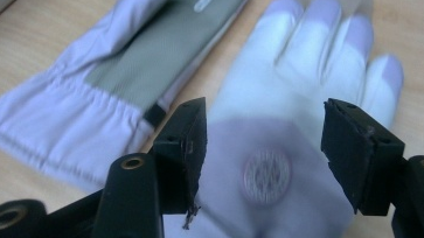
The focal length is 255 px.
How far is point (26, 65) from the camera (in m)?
0.238
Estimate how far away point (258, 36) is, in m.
0.174
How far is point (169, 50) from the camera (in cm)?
19.9
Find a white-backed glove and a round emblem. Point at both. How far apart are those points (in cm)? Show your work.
White-backed glove: pixel (303, 84), depth ≈ 14.8 cm
Round emblem: pixel (268, 176), depth ≈ 13.3 cm
Offset across the image ≈ 5.4 cm
Depth offset = 14.8 - 13.3 = 1.5 cm
Distance = √(offset across the image² + depth offset²) = √(5.4² + 1.5²) = 5.6 cm
